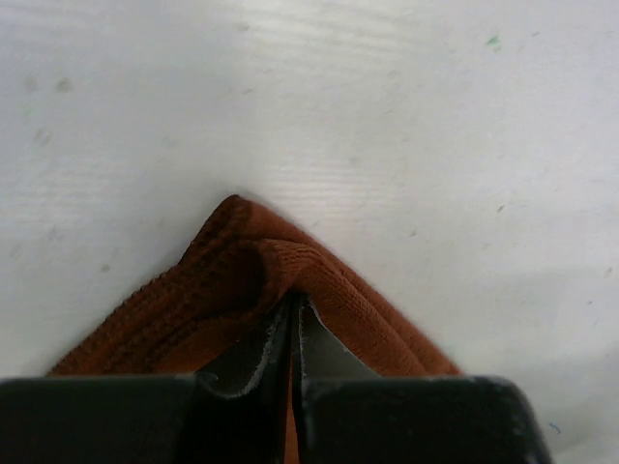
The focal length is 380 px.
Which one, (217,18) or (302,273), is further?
(302,273)

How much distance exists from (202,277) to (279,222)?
3.4 centimetres

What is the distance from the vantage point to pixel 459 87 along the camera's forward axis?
138 mm

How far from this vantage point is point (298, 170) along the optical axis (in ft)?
0.43

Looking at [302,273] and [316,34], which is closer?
[316,34]

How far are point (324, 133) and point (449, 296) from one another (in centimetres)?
10.3

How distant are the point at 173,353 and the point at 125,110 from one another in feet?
0.29

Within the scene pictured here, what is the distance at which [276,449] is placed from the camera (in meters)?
0.07

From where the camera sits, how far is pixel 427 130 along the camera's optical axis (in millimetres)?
141

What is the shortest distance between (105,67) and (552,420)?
333 millimetres

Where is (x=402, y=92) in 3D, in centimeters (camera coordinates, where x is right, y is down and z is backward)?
(3.1, -5.0, -13.2)

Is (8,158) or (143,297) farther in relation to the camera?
(143,297)

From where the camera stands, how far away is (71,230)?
0.389ft

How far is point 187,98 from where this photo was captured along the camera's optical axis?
0.370 ft

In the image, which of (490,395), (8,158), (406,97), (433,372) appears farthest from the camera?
(433,372)

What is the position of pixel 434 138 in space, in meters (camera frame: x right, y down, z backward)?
(0.045, -0.037, -0.144)

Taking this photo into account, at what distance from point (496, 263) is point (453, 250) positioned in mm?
29

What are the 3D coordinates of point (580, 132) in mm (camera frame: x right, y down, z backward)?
(116, -45, -164)

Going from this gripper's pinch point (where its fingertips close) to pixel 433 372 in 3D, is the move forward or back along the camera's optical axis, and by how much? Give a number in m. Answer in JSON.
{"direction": "forward", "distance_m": 0.048}

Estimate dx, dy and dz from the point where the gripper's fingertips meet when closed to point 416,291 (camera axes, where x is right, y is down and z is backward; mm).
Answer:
(55, 2, -26)

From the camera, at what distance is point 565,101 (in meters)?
0.15

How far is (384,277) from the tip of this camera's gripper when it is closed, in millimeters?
42

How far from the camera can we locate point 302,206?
13.9 cm

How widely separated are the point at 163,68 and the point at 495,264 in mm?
163

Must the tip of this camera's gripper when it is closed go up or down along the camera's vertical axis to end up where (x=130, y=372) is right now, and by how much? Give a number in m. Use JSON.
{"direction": "down", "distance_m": 0.027}

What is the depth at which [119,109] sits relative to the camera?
10.9 cm

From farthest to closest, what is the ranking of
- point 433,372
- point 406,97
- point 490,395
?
point 433,372
point 406,97
point 490,395
